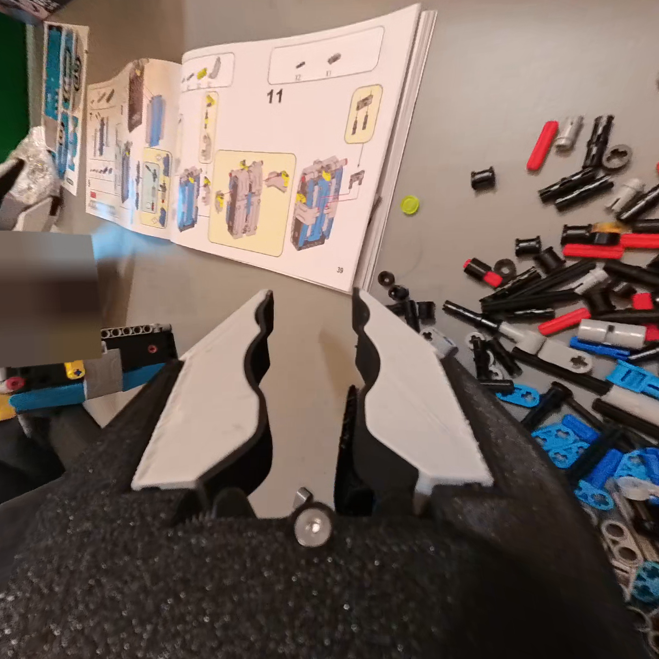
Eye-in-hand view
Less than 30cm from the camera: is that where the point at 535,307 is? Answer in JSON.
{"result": true}

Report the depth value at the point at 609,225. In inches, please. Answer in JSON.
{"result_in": 4.4}

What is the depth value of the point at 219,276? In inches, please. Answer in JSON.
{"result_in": 9.2}

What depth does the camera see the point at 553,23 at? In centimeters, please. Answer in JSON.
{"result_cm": 11.6}

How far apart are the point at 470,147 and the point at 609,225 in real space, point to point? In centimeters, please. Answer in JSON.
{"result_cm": 6.0}

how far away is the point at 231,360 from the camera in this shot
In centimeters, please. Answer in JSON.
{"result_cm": 9.2}

